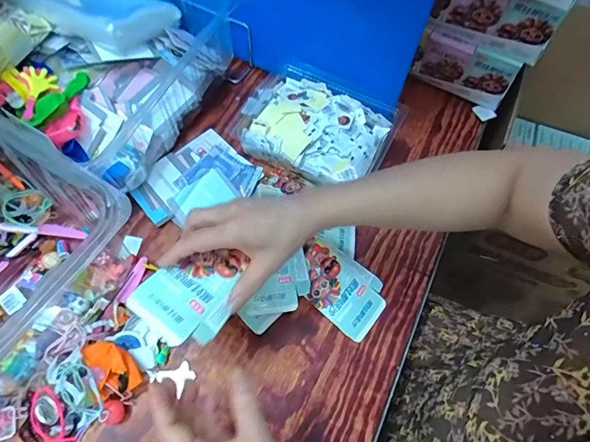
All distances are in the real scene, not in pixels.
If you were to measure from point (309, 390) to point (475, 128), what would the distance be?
0.470m

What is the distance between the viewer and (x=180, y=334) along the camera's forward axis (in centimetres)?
35.9

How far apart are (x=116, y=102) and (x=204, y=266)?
0.320 meters

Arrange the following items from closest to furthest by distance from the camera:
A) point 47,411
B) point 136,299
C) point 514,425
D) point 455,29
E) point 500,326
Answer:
point 514,425 → point 136,299 → point 47,411 → point 500,326 → point 455,29

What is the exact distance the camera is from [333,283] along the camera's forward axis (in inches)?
19.30

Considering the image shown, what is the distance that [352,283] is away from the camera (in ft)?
1.624

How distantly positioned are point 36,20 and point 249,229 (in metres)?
0.472

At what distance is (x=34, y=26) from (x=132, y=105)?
166 mm

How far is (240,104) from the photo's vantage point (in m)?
0.652

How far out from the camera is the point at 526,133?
0.932 m

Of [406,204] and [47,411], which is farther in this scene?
[47,411]

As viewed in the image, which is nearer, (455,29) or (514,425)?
(514,425)

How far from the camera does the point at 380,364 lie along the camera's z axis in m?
0.476

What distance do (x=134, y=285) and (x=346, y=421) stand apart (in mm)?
302

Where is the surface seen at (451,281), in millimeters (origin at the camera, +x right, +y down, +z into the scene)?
(400, 155, 1023)

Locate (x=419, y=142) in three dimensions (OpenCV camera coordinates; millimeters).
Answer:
(195, -123, 627)

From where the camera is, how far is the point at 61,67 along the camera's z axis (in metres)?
0.578

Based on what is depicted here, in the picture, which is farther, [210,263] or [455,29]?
[455,29]

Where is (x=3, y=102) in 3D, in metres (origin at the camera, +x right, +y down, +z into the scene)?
(-0.386, -0.157, 0.529)

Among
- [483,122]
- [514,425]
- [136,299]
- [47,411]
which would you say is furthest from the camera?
[483,122]

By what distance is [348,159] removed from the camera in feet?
1.868

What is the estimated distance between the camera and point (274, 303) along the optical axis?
0.478 metres

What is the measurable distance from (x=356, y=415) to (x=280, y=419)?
0.085 meters
